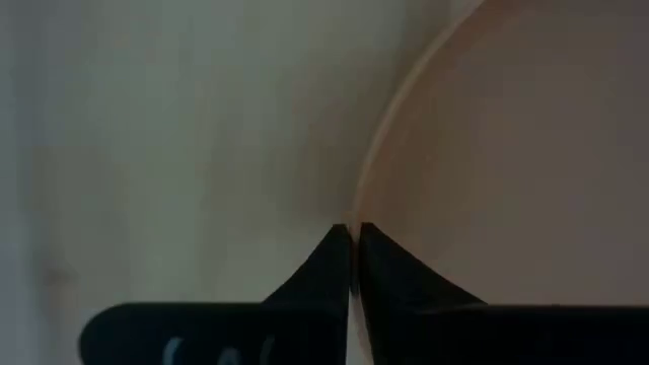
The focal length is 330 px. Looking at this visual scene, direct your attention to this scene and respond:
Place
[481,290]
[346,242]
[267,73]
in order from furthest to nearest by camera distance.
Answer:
1. [481,290]
2. [267,73]
3. [346,242]

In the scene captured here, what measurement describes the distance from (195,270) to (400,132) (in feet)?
0.308

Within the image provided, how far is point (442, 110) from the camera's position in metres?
0.118

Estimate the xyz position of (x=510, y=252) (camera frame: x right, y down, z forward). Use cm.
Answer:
(7.4, 2.7, 13.2)

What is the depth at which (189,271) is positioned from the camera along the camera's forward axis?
12.8 centimetres

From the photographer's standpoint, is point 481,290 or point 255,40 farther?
point 481,290

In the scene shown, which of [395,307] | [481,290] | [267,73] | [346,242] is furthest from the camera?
[481,290]

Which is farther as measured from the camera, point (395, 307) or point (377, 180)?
point (377, 180)

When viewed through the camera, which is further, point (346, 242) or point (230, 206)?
point (230, 206)

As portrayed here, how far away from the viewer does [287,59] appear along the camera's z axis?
0.358 feet

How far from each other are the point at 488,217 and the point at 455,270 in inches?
0.96

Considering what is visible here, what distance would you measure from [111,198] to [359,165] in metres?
0.092

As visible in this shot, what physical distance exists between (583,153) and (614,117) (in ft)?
0.052

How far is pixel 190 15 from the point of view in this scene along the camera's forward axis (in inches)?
4.17

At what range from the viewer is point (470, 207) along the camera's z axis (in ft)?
0.415

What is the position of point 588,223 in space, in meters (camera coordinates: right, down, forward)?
(0.105, 0.015, 0.130)

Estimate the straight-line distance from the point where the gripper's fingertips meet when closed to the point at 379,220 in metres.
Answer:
0.017

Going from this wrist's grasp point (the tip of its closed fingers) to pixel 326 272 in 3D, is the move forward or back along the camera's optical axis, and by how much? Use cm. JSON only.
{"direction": "back", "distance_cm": 3.8}

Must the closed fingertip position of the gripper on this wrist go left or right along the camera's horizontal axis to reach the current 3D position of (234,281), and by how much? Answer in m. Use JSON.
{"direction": "left", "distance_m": 0.046}

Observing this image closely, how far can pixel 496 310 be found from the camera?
0.037 m

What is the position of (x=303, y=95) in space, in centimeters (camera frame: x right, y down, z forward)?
(-0.8, -3.1, 11.2)

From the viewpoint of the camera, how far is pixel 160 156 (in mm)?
117

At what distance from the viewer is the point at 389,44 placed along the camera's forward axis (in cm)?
10.8

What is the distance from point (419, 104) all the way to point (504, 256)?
0.232 ft

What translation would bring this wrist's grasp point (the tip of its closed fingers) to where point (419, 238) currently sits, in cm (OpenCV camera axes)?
(2.5, 0.1, 1.7)

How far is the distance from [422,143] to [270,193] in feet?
0.191

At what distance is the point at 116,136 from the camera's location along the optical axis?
115 millimetres
